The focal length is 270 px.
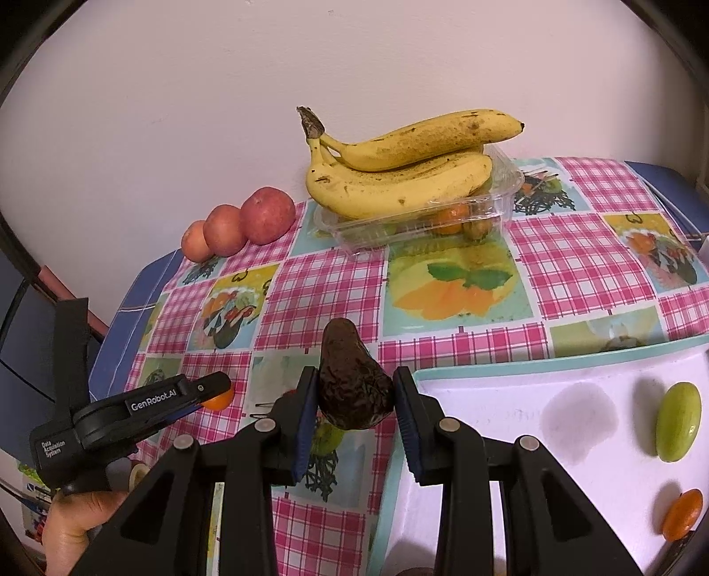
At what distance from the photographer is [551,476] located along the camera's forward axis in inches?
1.83

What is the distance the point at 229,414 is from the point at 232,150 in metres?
0.363

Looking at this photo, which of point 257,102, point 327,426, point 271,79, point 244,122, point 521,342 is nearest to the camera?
point 521,342

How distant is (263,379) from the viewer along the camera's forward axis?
0.730 ft

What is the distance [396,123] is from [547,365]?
309 mm

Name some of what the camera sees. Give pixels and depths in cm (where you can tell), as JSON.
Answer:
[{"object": "clear plastic box", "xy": [501, 200]}, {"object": "green fruit", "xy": [678, 421]}, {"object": "white tray", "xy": [510, 399], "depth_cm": 14.0}, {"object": "orange fruit", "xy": [218, 401], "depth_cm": 20.8}]

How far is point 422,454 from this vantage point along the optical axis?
6.6cm

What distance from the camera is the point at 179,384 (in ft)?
0.423

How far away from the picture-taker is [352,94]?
0.851ft

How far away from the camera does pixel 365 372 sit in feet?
0.349

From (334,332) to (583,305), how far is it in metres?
0.177

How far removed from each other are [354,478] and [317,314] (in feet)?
0.455

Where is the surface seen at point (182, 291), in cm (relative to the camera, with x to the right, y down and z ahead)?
(-27.6, -2.1, 37.8)

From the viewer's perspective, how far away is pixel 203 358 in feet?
0.879

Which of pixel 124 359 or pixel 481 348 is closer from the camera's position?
pixel 481 348

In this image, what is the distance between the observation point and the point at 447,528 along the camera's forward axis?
0.040 meters

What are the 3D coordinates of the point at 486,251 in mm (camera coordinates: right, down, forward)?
(115, -46, 212)

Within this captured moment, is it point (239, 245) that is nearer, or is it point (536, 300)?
point (536, 300)
